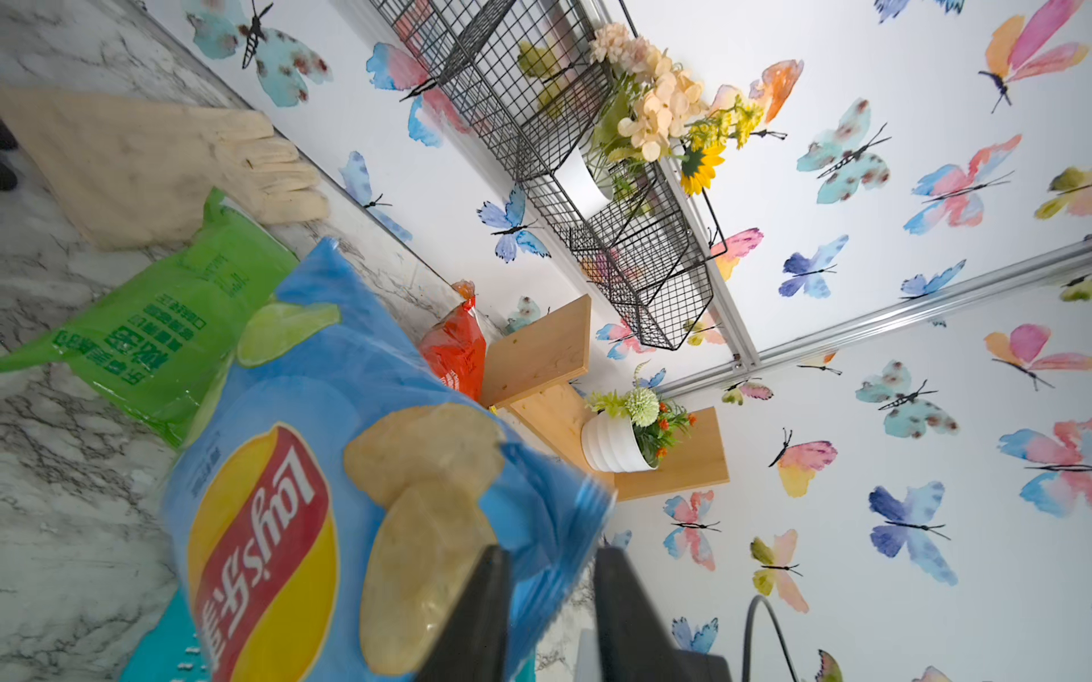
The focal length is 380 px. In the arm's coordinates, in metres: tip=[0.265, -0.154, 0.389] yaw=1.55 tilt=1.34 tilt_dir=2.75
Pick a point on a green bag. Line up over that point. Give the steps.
Green bag: at (149, 344)
Spot straight below the gripper: (551, 564)
Gap right in the image ≈ -0.067 m
Gap up in the image ≈ 0.155 m
Image right, in the arm's axes = (cos(yaw), sin(yaw)) = (cos(1.55), sin(1.55)) = (0.021, 1.000)
Image up, in the arm's axes = (-sin(yaw), cos(yaw)) = (-1.000, 0.021)
Move = gap right × image right + gap up × image up = -0.067 × (0.021, 1.000) + 0.155 × (-1.000, 0.021) = (-0.156, -0.064) m
New position = tip + move = (0.265, -0.154) + (-0.156, -0.064) = (0.109, -0.218) m
Length of the move = √((-0.156)² + (-0.064)²) = 0.169 m
Lined up already (within 0.02 m)? 0.169 ≥ 0.02, so no
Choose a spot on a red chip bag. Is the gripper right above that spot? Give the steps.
Red chip bag: at (453, 344)
Spot straight below the gripper: (551, 564)
Gap right in the image ≈ 0.159 m, ignoring height (the point only appears left of the landing spot because of the viewpoint)
Gap up in the image ≈ 0.281 m
Image right, in the arm's axes = (cos(yaw), sin(yaw)) = (cos(1.55), sin(1.55)) = (0.021, 1.000)
Image up, in the arm's axes = (-sin(yaw), cos(yaw)) = (-1.000, 0.021)
Move = gap right × image right + gap up × image up = 0.159 × (0.021, 1.000) + 0.281 × (-1.000, 0.021) = (-0.278, 0.165) m
New position = tip + move = (0.265, -0.154) + (-0.278, 0.165) = (-0.013, 0.011) m
Length of the move = √((-0.278)² + 0.165²) = 0.323 m
Lined up (within 0.02 m)? 0.323 ≥ 0.02, so no
